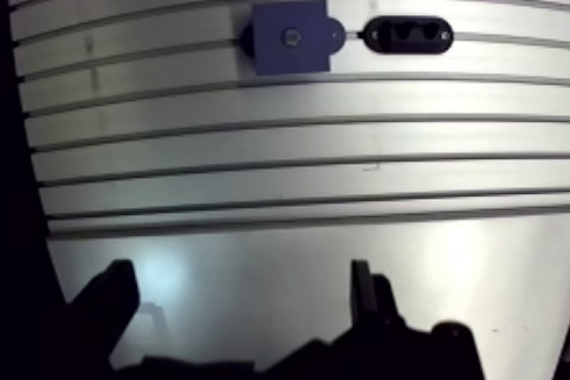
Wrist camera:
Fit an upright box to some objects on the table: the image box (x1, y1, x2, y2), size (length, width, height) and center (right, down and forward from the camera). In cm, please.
1. blue square block: [252, 0, 346, 76]; [9.2, 7.3, 7.4]; [1.5, -16.2, 45.7] cm
2. black oval socket: [360, 16, 453, 55]; [10.2, 4.3, 4.2]; [13.5, -17.5, 46.3] cm

